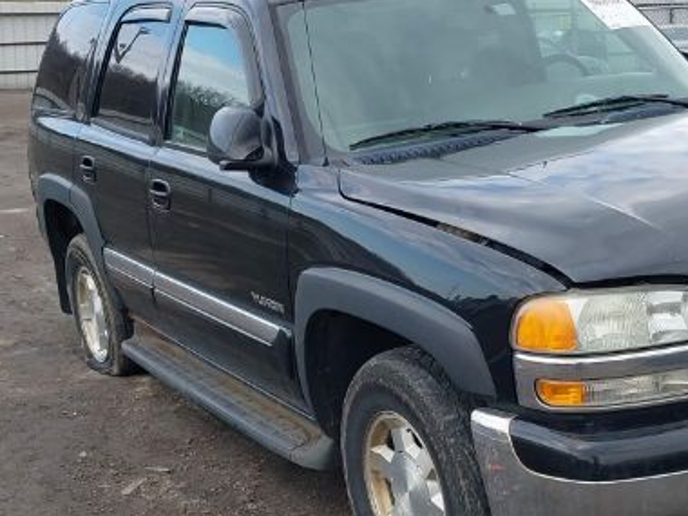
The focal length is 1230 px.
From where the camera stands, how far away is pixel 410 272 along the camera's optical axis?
138 inches

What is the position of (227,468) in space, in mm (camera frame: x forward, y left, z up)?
(5326, 502, -909)

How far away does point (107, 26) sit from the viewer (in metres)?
6.07

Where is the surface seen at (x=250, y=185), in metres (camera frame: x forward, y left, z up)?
(4.41, 0.33, 0.25)

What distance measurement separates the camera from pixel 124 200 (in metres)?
5.61

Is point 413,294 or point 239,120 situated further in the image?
point 239,120

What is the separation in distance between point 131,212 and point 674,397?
10.2 ft

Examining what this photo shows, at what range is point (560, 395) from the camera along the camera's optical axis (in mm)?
3079

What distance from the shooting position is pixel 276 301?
4.33 meters

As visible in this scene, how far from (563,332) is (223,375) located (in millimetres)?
2331

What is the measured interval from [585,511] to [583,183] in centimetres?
98

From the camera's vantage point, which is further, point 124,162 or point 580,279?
point 124,162

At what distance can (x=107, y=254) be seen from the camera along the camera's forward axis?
19.6ft

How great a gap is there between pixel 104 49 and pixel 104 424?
1.81 m

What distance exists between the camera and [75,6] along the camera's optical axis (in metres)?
6.73

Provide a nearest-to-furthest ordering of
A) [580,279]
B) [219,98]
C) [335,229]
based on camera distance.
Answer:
[580,279], [335,229], [219,98]

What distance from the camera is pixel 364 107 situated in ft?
14.2

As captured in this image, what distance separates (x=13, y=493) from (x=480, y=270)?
2784 mm

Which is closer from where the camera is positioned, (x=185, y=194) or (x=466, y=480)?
(x=466, y=480)

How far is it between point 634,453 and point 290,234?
5.19 ft

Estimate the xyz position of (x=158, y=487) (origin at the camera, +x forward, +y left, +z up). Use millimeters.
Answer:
(5162, 771, -961)

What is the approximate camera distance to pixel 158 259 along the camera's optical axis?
17.6 feet

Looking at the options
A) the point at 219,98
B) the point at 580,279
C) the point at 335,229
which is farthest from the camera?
the point at 219,98
